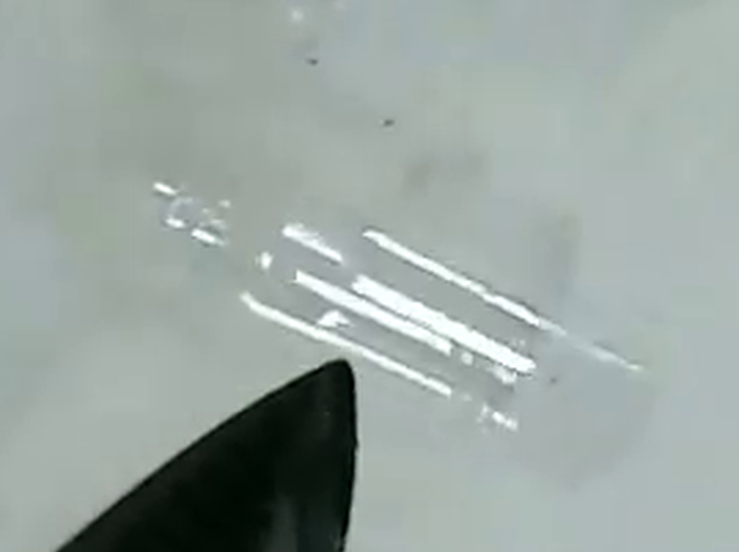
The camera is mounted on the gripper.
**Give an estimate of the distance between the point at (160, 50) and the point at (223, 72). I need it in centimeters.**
1.3

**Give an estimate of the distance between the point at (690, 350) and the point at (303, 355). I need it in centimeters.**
10.3

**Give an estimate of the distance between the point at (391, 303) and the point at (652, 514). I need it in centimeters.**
10.0

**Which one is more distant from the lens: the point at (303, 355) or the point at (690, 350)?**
point at (690, 350)

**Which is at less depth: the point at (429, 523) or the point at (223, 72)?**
point at (223, 72)

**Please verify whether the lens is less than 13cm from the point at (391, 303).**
No

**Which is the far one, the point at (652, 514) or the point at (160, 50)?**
point at (652, 514)

